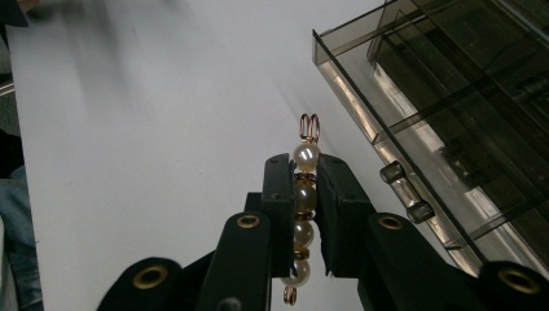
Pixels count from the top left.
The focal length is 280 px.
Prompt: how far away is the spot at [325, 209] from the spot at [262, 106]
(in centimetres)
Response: about 16.9 cm

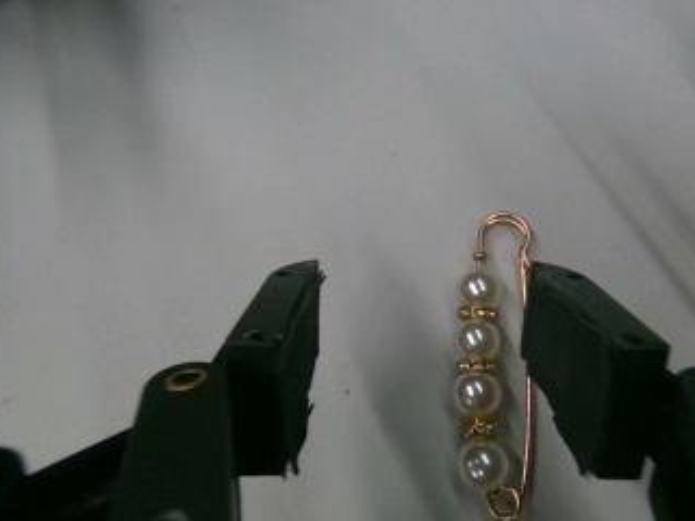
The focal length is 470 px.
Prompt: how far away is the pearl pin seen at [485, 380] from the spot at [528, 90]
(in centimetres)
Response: about 9.3 cm

